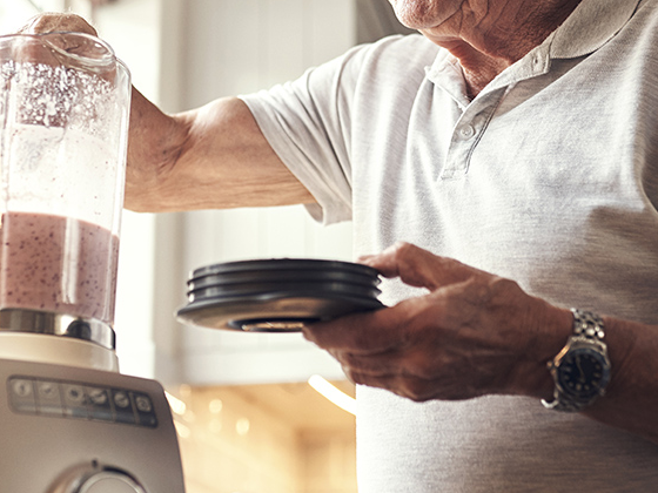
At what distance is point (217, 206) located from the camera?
1.48 m

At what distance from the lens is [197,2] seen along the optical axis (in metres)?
2.69

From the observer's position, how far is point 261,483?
3033mm

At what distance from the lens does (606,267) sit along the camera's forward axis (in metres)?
1.07

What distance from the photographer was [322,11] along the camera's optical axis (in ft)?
8.49

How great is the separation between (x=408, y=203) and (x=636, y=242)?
250 millimetres

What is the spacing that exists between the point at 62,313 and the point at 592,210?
480mm

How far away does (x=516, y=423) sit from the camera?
1069 mm

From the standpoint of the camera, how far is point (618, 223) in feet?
3.52

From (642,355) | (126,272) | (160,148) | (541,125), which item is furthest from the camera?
(126,272)

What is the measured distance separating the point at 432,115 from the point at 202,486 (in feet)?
4.78

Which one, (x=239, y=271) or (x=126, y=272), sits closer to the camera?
(x=239, y=271)

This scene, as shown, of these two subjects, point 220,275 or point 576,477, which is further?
point 576,477

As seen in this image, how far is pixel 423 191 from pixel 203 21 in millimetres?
1574

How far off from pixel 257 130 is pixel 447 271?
1.85 ft

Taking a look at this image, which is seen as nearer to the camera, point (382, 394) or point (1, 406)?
point (1, 406)

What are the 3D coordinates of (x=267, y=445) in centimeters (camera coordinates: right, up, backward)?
(-16, -51, -311)

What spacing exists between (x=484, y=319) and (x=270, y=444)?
7.68 ft

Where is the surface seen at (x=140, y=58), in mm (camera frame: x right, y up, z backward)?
(-400, 399, -2518)

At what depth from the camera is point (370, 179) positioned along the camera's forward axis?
1.29m

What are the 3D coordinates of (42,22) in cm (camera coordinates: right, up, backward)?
(-27, 21, -113)

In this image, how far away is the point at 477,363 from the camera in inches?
34.9

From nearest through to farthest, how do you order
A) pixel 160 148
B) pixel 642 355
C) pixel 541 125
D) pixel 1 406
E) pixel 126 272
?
pixel 1 406 → pixel 642 355 → pixel 541 125 → pixel 160 148 → pixel 126 272
